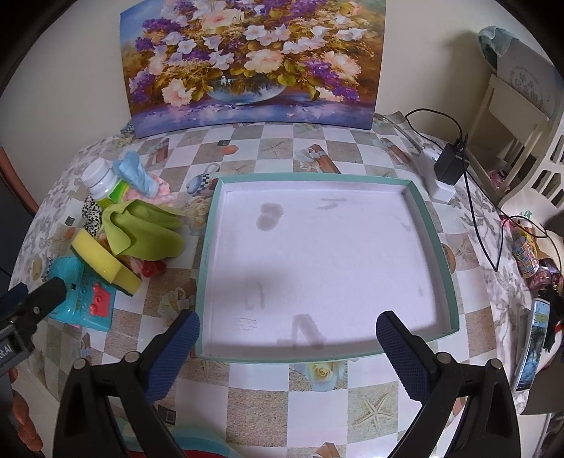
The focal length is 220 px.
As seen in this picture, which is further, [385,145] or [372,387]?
[385,145]

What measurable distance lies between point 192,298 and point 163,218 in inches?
4.14

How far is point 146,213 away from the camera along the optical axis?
0.21 metres

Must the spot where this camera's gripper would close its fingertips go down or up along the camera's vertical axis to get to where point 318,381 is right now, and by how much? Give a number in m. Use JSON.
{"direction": "down", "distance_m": 0.101}

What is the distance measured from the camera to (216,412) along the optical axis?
17.0 centimetres

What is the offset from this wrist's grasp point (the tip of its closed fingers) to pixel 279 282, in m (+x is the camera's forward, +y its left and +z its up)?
(0.114, 0.009, -0.002)

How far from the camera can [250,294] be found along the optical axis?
23.6 cm

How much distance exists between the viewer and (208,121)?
41.5 cm

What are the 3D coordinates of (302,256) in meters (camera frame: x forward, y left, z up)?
(0.259, -0.020, -0.010)

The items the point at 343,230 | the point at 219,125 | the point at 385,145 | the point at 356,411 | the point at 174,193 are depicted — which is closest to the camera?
the point at 356,411

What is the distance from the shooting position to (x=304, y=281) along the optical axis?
24.4cm

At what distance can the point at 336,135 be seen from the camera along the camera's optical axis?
1.291 feet

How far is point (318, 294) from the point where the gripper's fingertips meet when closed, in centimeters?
11.4

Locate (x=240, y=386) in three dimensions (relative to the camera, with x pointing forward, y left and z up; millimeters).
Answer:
(188, 47, -143)

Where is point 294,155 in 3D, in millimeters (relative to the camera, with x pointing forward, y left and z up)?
(353, -14, 161)

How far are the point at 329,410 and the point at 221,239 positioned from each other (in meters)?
0.24

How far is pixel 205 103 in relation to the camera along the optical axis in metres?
0.38

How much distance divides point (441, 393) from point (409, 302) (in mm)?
213

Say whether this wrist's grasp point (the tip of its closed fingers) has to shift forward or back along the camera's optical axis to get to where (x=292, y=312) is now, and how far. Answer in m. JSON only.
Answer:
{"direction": "forward", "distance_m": 0.098}

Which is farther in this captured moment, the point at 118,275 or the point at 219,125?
the point at 219,125

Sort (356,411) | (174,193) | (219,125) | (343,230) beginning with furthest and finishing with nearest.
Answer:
(219,125)
(174,193)
(343,230)
(356,411)

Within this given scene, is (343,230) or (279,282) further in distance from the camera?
(343,230)

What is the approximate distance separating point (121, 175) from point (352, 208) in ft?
1.07

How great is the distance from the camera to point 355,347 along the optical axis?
208 millimetres

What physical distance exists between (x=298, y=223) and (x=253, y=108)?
308mm

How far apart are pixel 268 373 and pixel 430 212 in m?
0.34

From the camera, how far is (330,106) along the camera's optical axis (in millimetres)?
388
